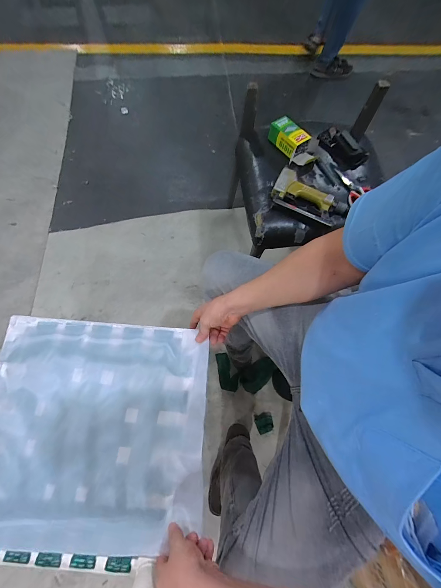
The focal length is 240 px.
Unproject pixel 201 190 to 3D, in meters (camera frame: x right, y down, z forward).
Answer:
(-0.099, -0.555, 1.321)

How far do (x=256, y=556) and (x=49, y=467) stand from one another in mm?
433

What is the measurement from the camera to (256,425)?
90.3cm

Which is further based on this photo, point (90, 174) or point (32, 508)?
point (90, 174)

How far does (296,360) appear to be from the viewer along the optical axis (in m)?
0.486

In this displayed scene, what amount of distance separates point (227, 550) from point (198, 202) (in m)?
1.321

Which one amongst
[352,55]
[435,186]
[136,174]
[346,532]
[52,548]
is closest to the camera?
[435,186]

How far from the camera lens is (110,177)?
51.98 inches

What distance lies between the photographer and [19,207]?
49.16 inches

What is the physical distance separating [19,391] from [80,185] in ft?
3.735

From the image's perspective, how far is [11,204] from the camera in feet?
4.125

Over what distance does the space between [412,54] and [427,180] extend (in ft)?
7.576

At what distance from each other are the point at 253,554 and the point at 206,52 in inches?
99.38

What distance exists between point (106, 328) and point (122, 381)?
13.5 cm

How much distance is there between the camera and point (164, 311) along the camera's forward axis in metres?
1.055

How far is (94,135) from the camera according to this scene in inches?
55.15

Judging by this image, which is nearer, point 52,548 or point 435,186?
point 435,186

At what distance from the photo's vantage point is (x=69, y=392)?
0.553 meters

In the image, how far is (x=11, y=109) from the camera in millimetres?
1513

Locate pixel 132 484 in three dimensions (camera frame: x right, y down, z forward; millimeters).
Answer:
(-178, 383, 490)

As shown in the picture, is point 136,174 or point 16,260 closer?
point 16,260

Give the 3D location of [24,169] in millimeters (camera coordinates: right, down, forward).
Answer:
(-1070, -677, 1344)

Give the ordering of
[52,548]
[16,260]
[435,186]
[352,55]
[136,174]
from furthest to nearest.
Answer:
[352,55]
[136,174]
[16,260]
[52,548]
[435,186]
